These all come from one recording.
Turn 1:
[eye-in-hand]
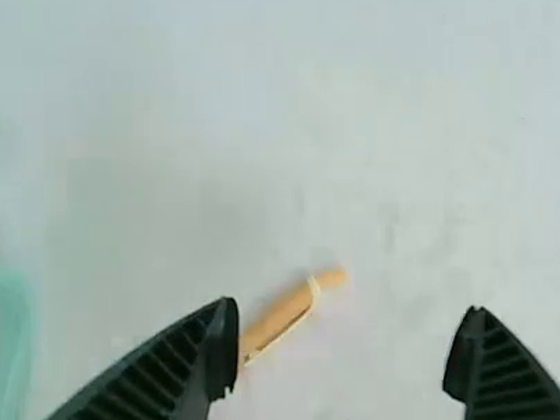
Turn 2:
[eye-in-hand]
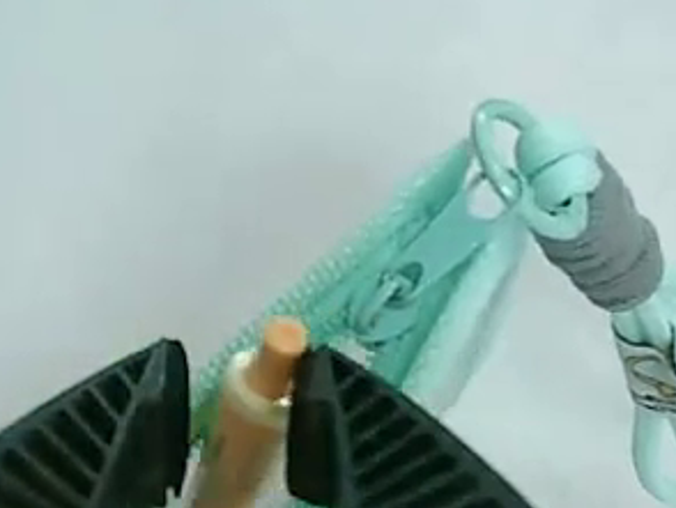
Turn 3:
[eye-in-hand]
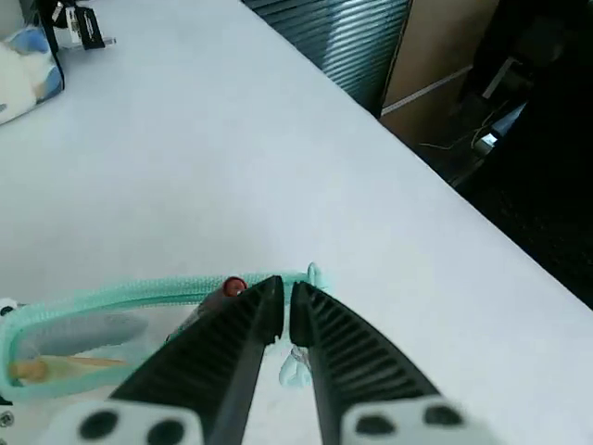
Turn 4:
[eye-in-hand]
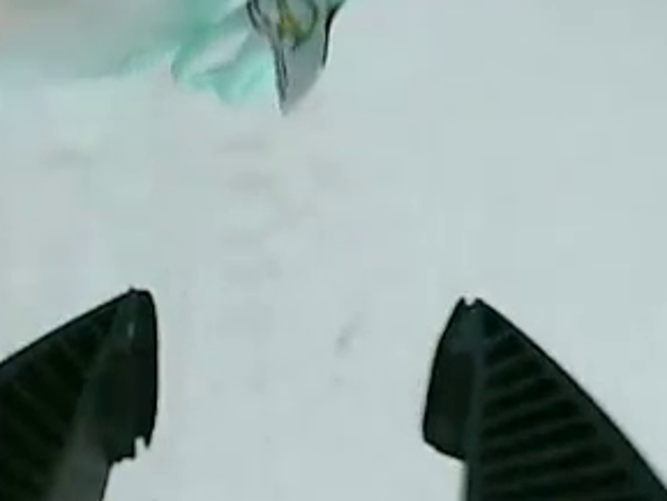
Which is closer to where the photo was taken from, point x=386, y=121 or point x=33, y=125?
It's point x=33, y=125.
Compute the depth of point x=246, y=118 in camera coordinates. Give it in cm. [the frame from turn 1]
I'd estimate 30.4 cm.
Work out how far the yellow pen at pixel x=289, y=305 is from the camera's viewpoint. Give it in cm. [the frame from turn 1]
That's 28.3 cm.
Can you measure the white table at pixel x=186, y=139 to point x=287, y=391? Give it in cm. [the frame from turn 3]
I get 27.2 cm.
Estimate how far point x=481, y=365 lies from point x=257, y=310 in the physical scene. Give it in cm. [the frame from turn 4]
Roughly 22.0 cm.
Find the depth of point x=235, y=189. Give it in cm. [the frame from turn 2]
39.1 cm.
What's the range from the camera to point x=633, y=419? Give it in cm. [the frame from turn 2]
Point x=633, y=419 sits about 31.5 cm away.
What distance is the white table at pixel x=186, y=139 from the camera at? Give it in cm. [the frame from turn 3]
The camera is 44.3 cm from the white table at pixel x=186, y=139.
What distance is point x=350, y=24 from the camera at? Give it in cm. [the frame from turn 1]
I'd estimate 30.2 cm.
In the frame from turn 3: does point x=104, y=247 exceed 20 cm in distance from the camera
yes
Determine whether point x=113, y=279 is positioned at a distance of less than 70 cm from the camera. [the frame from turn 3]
yes
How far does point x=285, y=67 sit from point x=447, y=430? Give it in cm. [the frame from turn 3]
Looks like 51.2 cm.
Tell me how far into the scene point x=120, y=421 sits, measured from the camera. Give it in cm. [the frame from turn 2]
11.5 cm, roughly.
